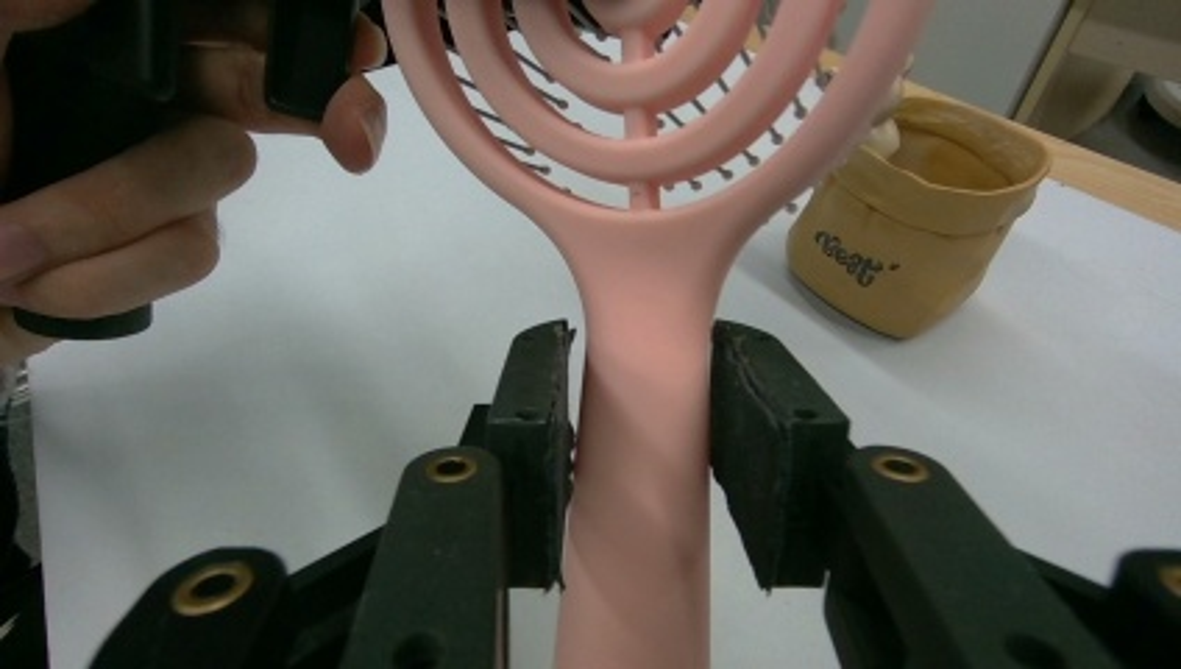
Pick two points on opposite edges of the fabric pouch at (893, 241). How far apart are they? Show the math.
True size ≈ 9.9 cm
Endpoints: (846, 313), (979, 111)
Size in pixels = √((979 - 846)² + (313 - 111)²) = 242 px
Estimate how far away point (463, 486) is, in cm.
6.3
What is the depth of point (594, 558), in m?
0.09
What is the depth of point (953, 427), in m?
0.23
